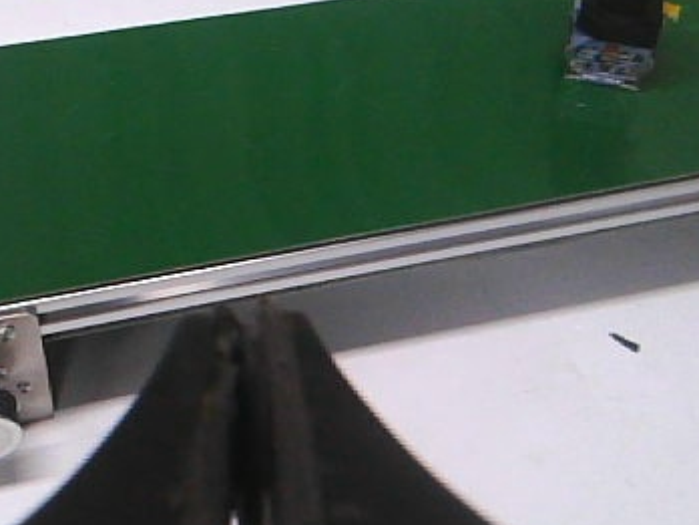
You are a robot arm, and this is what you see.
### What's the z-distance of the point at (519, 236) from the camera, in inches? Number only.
15.8

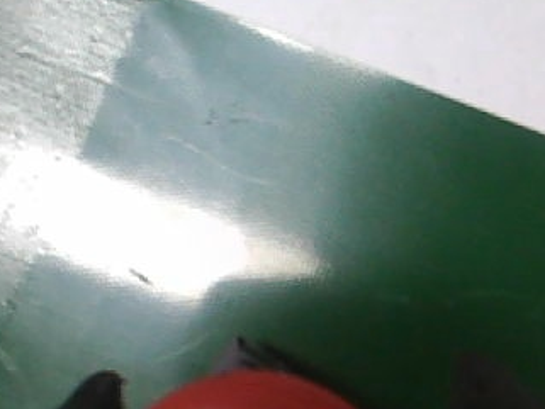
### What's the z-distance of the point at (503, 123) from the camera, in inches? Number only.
6.8

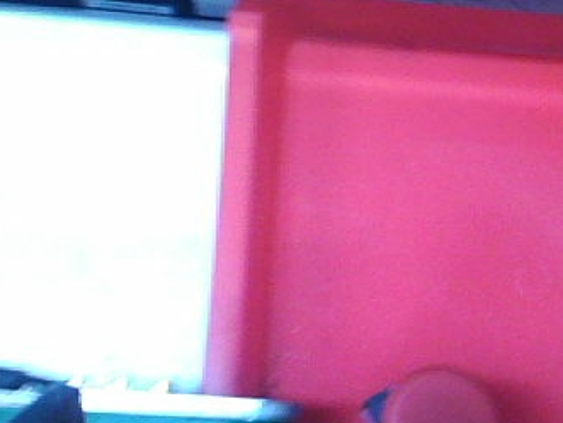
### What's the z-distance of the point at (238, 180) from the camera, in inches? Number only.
13.0

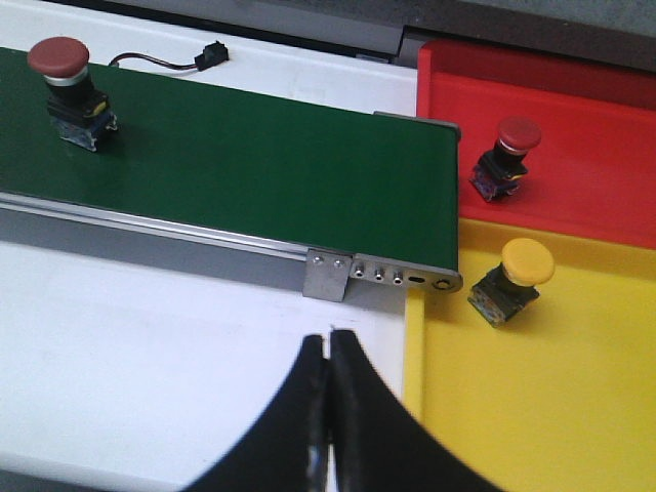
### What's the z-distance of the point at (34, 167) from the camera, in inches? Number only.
14.8

